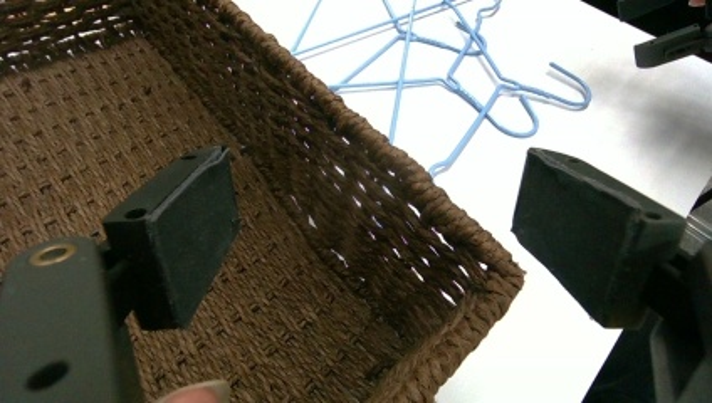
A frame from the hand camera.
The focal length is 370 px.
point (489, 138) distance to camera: 32.6 cm
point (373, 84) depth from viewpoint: 34.5 cm
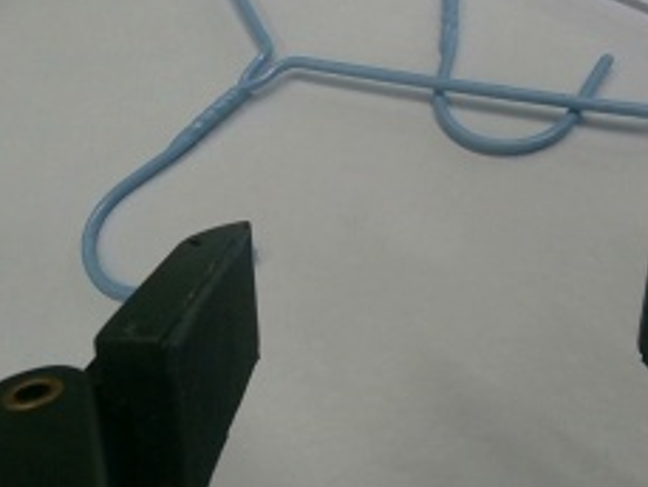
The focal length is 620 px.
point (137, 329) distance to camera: 7.0 cm
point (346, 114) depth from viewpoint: 21.4 cm
